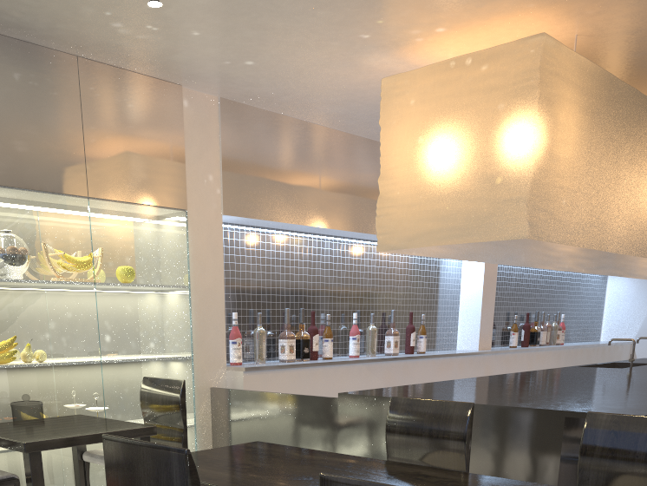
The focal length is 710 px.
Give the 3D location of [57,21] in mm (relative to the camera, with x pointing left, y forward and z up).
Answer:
(615, 1945, 472)

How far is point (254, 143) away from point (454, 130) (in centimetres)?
83

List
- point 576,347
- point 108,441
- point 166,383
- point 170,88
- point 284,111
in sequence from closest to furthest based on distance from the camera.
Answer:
point 108,441 → point 166,383 → point 170,88 → point 284,111 → point 576,347

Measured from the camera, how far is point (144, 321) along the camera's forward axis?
2.22 m

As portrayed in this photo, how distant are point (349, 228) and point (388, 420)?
156cm

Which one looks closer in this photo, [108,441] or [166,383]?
[108,441]

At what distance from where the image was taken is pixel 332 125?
291 cm

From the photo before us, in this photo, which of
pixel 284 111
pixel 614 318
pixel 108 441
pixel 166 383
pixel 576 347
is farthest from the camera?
pixel 614 318

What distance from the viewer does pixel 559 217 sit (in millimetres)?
2008

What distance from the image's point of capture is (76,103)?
2144mm

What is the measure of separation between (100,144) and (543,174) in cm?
116

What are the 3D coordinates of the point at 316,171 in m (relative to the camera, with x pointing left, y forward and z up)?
(0.03, 2.87, 0.23)

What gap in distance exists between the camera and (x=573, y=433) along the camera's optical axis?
1660 millimetres

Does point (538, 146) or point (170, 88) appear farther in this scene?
point (170, 88)

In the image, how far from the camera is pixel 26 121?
2025mm

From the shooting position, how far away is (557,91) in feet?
6.44

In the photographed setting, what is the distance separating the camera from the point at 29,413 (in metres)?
1.90

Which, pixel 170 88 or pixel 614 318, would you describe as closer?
pixel 170 88

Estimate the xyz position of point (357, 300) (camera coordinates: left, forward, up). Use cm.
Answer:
(-15, 323, -24)

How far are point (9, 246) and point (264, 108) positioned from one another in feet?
3.43

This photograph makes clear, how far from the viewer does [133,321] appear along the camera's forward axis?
219 cm

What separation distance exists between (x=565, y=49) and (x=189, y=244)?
1.12m

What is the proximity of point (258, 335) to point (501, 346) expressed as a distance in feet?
6.60
